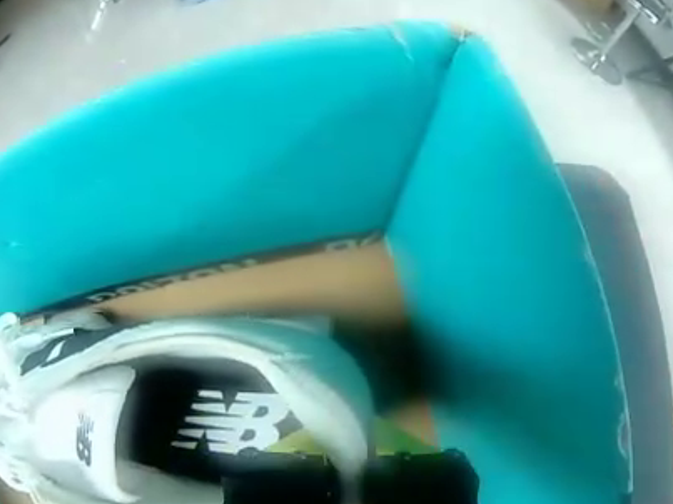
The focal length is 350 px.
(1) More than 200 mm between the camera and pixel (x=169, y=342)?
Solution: No.
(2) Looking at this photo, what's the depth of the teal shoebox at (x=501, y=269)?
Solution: 103 mm.
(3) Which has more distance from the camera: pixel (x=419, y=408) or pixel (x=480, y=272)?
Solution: Pixel (x=419, y=408).
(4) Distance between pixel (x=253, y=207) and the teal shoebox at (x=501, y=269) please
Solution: 100 mm.
